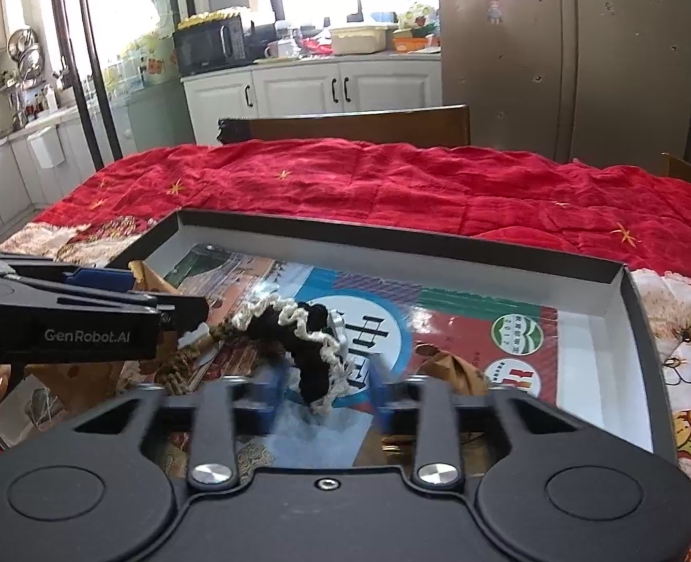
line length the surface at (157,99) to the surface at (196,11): 62.6 cm
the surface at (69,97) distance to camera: 242.7 cm
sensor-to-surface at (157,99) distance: 174.7 cm
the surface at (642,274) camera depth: 21.7 cm
